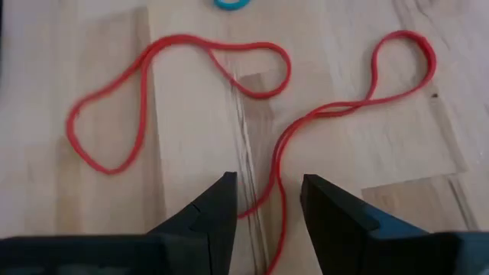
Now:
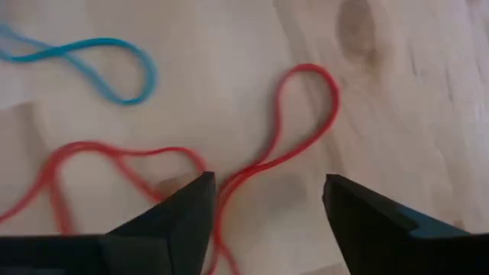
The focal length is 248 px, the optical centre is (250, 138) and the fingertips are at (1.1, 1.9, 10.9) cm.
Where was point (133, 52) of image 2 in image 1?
out of view
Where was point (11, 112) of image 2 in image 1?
[128, 13]
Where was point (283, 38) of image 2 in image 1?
out of view
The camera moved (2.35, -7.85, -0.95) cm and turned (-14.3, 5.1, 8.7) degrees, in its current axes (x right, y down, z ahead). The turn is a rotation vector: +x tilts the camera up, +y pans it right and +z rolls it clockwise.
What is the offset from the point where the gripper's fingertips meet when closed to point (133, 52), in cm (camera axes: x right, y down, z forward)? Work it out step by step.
In image 1: out of view, so can't triangulate
Depth ≈ 11.4 cm
Right of the camera = (x − centre x) × depth ÷ focal length = (133 − 250) × 11.4 ÷ 248 = -5.4 cm
Down from the camera = (y − centre y) × depth ÷ focal length = (52 − 138) × 11.4 ÷ 248 = -4.0 cm
From the fingertips = (right, down, depth) − fingertips = (-5.4, -4.0, 11.4) − (1.1, 1.9, 10.9) = (-6.5, -5.9, 0.5) cm
Between the fingers? no
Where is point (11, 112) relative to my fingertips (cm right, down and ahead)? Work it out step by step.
In image 1: (128, 13)
Lens distortion: small
Without the rotation = (128, 13) rotated by (14.3, -5.1, -8.7) degrees = (46, -60)
Parallax in y = -60 − 112 = -172 px
Pixels from centre = -60 − 138 = -198 px
Depth = (focal length × move down − pixels from centre × move ahead) ÷ parallax = (248 × (-7.85) − (-198) × (-0.95)) ÷ (-172) = (-1946.8 − 188.1) ÷ (-172) = -2134.9 ÷ (-172) = 12.4 cm
Right of the camera ≈ -12.2 cm
Down from the camera ≈ -1.3 cm
From the fingertips = (right, down, depth) − fingertips = (-12.2, -1.3, 12.4) − (1.1, 1.9, 10.9) = (-13.3, -3.2, 1.5) cm
Between the fingers? no
